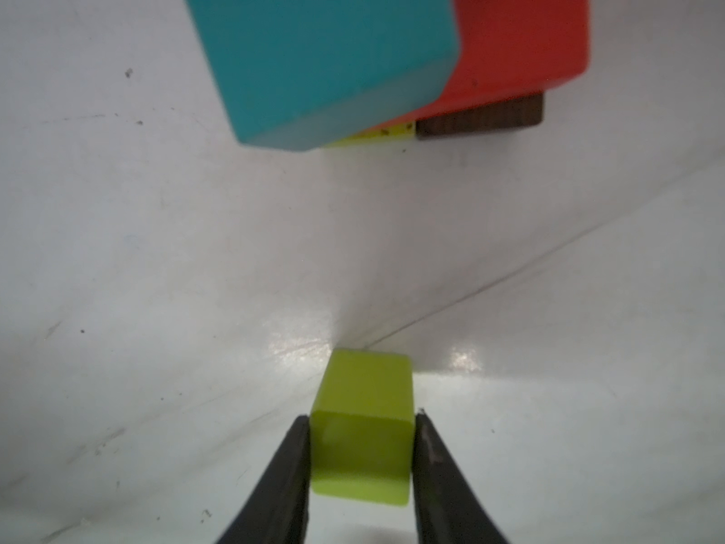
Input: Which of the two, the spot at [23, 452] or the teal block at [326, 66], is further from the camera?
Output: I'd go with the spot at [23, 452].
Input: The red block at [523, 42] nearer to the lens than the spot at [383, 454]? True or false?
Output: true
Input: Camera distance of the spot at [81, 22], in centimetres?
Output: I'd estimate 9.1 centimetres.
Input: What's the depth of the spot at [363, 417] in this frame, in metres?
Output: About 0.086 metres from the camera.
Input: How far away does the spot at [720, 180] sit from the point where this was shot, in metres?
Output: Roughly 0.084 metres from the viewpoint.
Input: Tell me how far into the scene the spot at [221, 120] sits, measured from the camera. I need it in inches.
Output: The spot at [221, 120] sits about 3.8 inches away.
